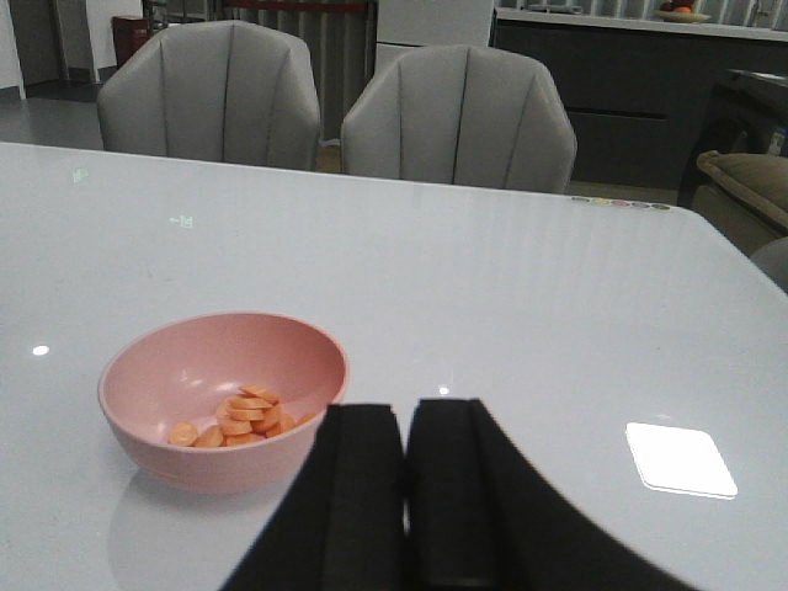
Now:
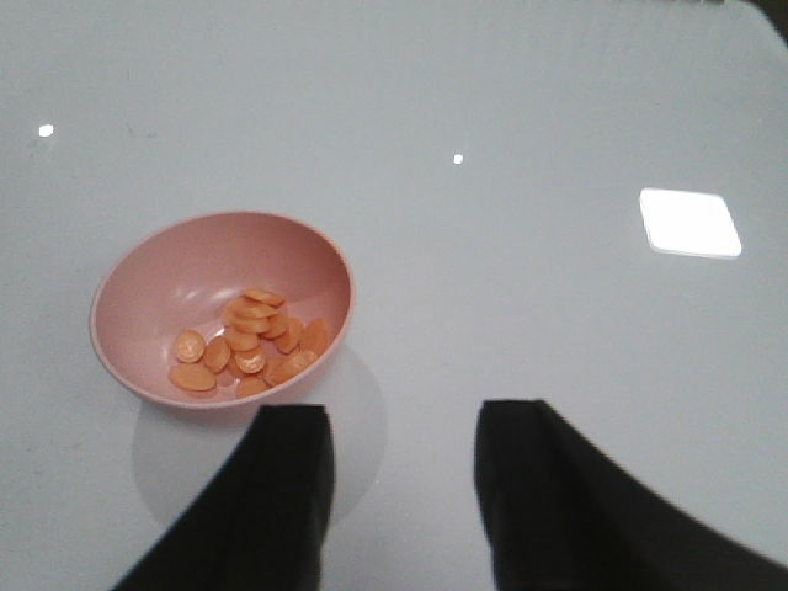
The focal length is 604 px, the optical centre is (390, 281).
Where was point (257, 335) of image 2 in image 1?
[251, 423]
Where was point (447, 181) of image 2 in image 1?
[434, 322]
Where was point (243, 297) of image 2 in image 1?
[239, 393]
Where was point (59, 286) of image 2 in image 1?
[61, 387]
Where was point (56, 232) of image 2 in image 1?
[66, 345]
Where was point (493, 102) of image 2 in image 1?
[474, 270]
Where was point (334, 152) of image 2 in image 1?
[332, 297]
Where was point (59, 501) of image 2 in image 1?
[25, 572]
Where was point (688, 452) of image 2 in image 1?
[683, 554]
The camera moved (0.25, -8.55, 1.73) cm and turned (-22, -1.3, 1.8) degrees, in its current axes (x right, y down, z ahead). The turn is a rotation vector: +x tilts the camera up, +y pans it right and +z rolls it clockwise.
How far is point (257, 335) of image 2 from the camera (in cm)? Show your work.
Match in image 1: (251, 423)
Lens distortion: small
Corrected for the turn = (251, 423) rotated by (22, 1.3, -1.8) degrees = (268, 192)
Parallax in y = 192 - 335 = -143 px
Pixels from centre = 192 - 281 = -89 px
Depth = (focal length * move down - pixels from centre * move ahead) / parallax = (604 * (-8.55) - (-89) * 1.73) / (-143) = (-5164.2 - (-153.97)) / (-143) = -5010.23 / (-143) = 35.0 cm
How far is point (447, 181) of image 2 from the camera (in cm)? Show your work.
Match in image 1: (434, 322)
Lens distortion: small
Corrected for the turn = (434, 322) rotated by (22, 1.3, -1.8) degrees = (448, 82)
Parallax in y = 82 - 181 = -99 px
Pixels from centre = 82 - 281 = -199 px
Depth = (focal length * move down - pixels from centre * move ahead) / parallax = (604 * (-8.55) - (-199) * 1.73) / (-99) = (-5164.2 - (-344.27)) / (-99) = -4819.93 / (-99) = 48.7 cm
